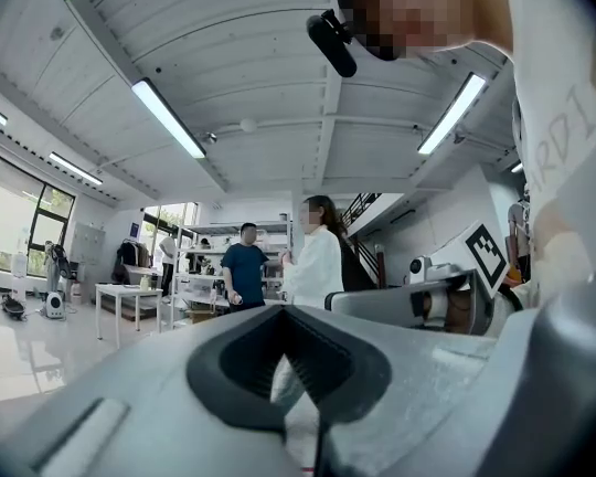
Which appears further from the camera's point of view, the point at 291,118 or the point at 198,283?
the point at 198,283

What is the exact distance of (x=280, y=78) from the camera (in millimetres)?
1215

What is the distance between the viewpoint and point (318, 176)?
9.002 feet

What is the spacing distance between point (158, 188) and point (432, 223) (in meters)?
6.996

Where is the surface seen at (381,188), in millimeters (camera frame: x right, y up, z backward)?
(1698, 987, -3130)

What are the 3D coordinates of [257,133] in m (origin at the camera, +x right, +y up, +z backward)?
(-0.517, 1.400, -1.916)

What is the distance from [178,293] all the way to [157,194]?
2581 millimetres

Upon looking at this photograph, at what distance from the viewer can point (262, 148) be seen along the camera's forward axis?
2229 millimetres

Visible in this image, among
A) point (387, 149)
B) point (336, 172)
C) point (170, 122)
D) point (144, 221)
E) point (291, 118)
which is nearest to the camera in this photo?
point (170, 122)

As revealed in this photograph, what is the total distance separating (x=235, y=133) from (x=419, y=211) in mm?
5135

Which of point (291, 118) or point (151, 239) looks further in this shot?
point (151, 239)

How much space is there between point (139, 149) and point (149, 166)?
19.45 inches

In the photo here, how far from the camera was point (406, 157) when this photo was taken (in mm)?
2438

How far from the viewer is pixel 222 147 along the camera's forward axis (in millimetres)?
2108

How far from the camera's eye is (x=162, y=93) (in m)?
1.068

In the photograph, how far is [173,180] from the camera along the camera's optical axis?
277.6cm

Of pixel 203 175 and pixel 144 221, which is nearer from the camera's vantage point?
pixel 203 175

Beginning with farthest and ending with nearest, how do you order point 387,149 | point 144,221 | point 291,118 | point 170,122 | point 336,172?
1. point 144,221
2. point 336,172
3. point 387,149
4. point 291,118
5. point 170,122

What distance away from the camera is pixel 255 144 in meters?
2.120

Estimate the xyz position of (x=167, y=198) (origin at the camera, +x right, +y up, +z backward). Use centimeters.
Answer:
(-310.1, 92.2, -320.5)

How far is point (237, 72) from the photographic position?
1080mm

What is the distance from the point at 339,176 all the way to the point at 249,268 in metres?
2.384

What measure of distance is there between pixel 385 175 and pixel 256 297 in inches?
125.74
